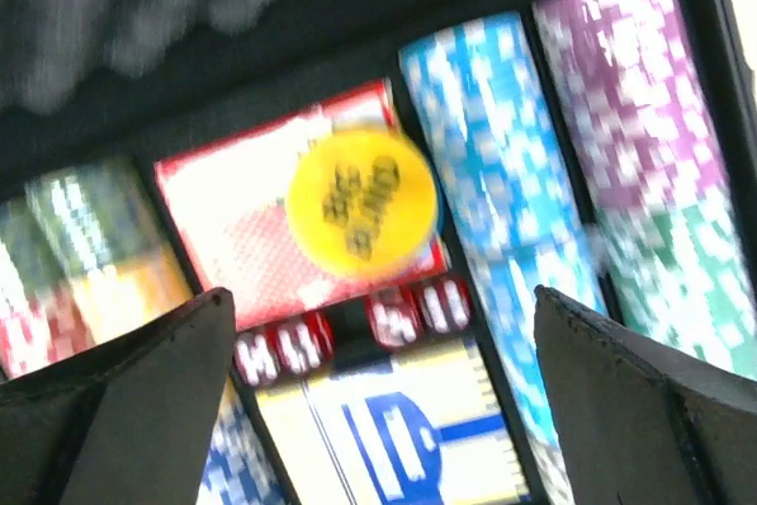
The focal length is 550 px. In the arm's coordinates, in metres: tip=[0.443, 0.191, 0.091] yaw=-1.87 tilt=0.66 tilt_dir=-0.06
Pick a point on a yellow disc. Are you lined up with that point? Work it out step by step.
Yellow disc: pixel (362, 202)
Where the gripper would land if it went straight down: (401, 269)
Gap right in the picture ≈ -0.013 m
Gap up in the picture ≈ 0.022 m
Picture right, in the arm's axes = (cos(yaw), sin(yaw)) = (cos(-1.87), sin(-1.87)) = (-0.295, -0.956)
Picture up, in the arm's axes = (-sin(yaw), cos(yaw)) = (0.956, -0.295)
Move = gap right · picture right + gap up · picture up = -0.013 · (-0.295, -0.956) + 0.022 · (0.956, -0.295) = (0.025, 0.006) m
Target = tip + move = (0.443, 0.191) + (0.025, 0.006) = (0.468, 0.197) m
Distance to move = √(0.025² + 0.006²) = 0.026 m
Lined up (within 0.02 m)? 0.026 ≥ 0.02, so no
